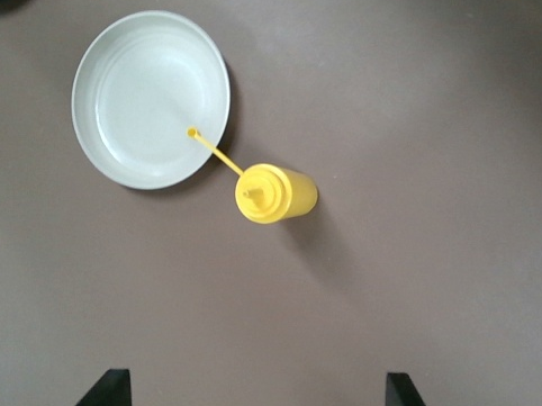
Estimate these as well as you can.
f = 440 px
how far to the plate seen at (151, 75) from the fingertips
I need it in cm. 44.4
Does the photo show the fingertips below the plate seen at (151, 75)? yes
